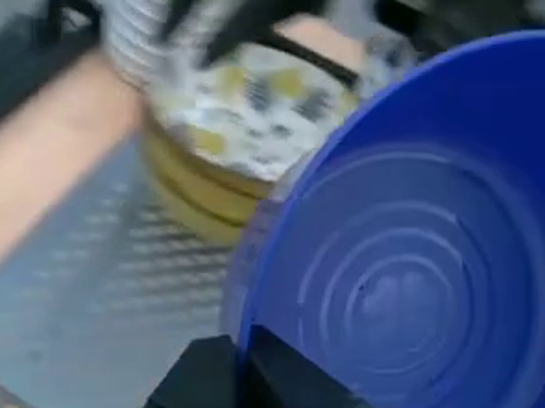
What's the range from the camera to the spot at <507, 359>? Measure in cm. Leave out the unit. 15.6
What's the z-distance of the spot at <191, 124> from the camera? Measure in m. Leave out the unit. 0.349
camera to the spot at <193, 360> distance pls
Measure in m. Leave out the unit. 0.087
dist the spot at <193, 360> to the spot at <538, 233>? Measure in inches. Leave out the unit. 4.0
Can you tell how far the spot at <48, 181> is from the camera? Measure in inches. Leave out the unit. 19.8
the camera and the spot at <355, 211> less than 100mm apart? No
